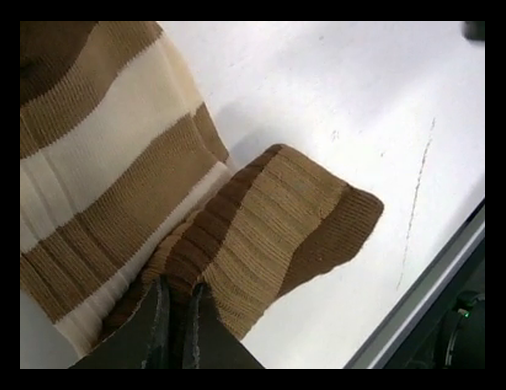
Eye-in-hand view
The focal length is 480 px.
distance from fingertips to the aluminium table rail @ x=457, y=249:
10 inches
